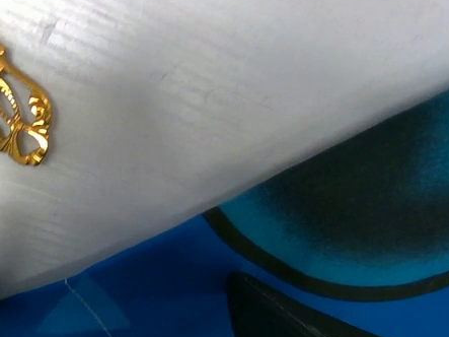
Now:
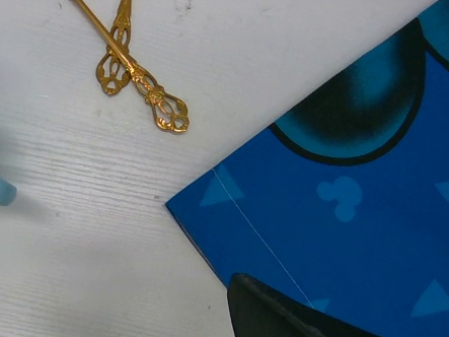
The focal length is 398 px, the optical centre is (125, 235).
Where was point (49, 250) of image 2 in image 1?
out of view
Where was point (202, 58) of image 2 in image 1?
out of view
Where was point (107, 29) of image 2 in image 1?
out of view
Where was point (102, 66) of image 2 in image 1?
out of view
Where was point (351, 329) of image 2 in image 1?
on the gripper
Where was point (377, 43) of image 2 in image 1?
out of view
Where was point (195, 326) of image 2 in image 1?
out of view
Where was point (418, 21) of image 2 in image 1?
out of view
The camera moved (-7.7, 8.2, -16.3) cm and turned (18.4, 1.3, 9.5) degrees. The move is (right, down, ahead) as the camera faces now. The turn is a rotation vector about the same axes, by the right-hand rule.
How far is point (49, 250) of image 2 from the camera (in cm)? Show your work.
Same point in image 1: out of view, so can't triangulate
Depth ≈ 29.2 cm
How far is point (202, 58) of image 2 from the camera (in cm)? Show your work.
Same point in image 1: out of view, so can't triangulate
Depth ≈ 29.6 cm
